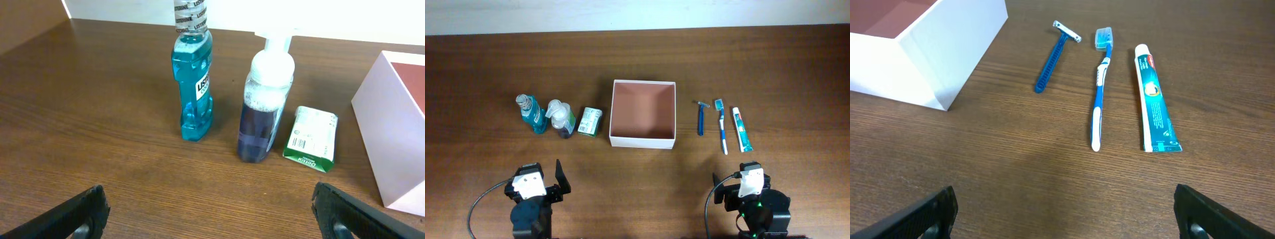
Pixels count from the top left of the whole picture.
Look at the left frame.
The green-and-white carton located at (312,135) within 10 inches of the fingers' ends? Yes
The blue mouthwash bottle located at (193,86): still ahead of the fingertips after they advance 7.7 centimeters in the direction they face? Yes
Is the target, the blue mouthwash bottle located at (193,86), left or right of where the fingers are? Confirmed: left.
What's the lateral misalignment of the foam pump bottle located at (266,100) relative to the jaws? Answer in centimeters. 5.1 centimeters to the right, approximately.
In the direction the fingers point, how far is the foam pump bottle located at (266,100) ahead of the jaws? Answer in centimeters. That'd be 12.2 centimeters.
